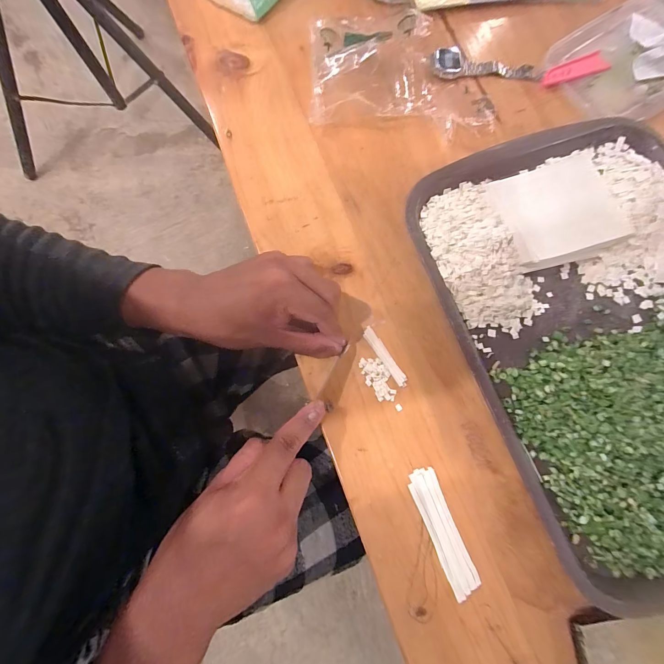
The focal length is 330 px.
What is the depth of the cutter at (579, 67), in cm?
37.8
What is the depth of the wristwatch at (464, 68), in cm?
37.4
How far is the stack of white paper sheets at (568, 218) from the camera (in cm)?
32.5
